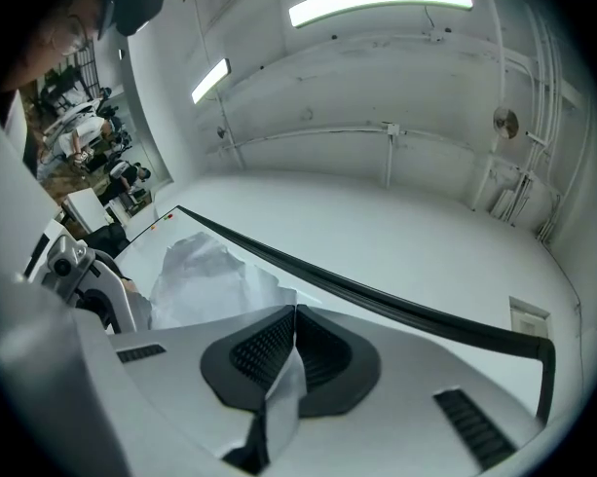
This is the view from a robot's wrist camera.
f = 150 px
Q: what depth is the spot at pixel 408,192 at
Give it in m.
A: 1.017 m
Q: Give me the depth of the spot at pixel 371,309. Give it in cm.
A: 11.1 cm
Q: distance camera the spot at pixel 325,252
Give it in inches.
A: 29.6 in
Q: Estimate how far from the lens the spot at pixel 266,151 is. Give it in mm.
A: 1814 mm
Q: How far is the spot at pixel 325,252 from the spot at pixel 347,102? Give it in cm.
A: 146.0 cm
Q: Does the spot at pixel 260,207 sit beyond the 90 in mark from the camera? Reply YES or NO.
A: NO
